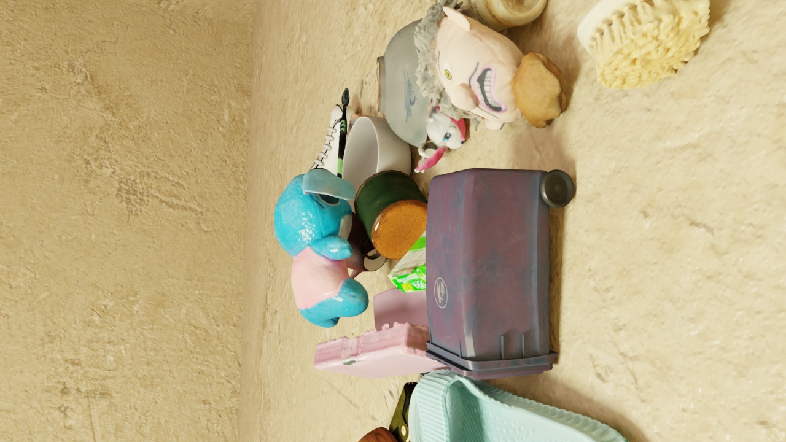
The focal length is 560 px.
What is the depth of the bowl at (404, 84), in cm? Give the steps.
Edges: (412, 22), (414, 146)
Real size across the view ≈ 15.0 cm
Size in pixels = √((414 - 412)² + (146 - 22)²) = 124 px
Depth = focal length × real size / size in pixels = 560 × 15.0 / 124 = 67.7 cm
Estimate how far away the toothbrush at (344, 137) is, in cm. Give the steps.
Edges: (346, 88), (340, 177)
Real size across the view ≈ 14.8 cm
Size in pixels = √((346 - 340)² + (177 - 88)²) = 89 px
Depth = focal length × real size / size in pixels = 560 × 14.8 / 89 = 93.1 cm
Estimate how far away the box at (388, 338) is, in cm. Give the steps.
Edges: (315, 347), (429, 335)
Real size across the view ≈ 12.7 cm
Size in pixels = √((429 - 315)² + (347 - 335)²) = 115 px
Depth = focal length × real size / size in pixels = 560 × 12.7 / 115 = 61.8 cm
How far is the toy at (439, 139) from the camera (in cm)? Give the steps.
Edges: (438, 105), (420, 172)
Real size across the view ≈ 7.6 cm
Size in pixels = √((438 - 420)² + (172 - 105)²) = 69 px
Depth = focal length × real size / size in pixels = 560 × 7.6 / 69 = 61.7 cm
